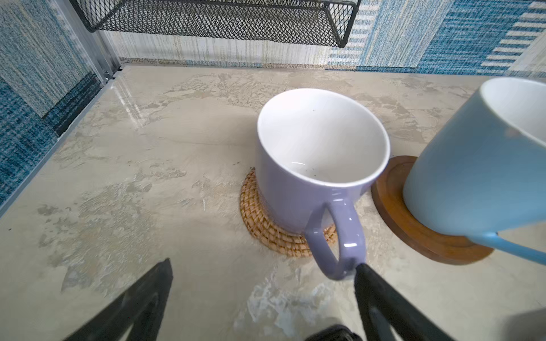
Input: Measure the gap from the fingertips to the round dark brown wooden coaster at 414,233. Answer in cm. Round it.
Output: 16 centimetres
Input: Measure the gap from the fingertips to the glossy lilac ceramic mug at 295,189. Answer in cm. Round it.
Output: 5 centimetres
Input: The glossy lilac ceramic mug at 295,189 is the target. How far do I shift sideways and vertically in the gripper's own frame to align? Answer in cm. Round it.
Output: right by 2 centimetres, up by 3 centimetres
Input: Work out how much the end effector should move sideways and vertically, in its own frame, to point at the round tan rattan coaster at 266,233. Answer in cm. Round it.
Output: right by 1 centimetre, down by 4 centimetres
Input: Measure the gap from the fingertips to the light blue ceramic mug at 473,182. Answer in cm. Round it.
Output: 15 centimetres
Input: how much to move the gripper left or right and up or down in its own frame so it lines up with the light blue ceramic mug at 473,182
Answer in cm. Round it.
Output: right by 14 centimetres, up by 2 centimetres
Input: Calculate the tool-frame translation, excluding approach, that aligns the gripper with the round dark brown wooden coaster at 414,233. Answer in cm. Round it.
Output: right by 14 centimetres, down by 4 centimetres
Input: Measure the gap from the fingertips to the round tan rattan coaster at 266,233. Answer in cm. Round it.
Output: 8 centimetres
